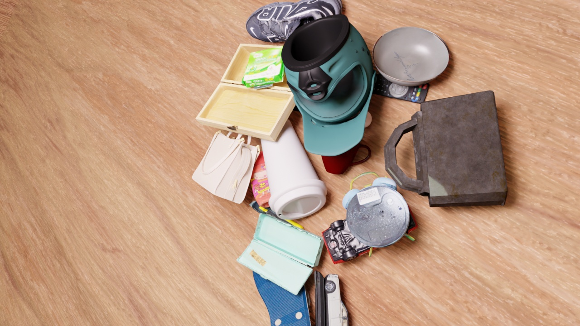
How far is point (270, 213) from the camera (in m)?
0.99
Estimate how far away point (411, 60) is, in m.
0.82
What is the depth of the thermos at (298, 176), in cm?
95.0
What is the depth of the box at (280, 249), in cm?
93.3
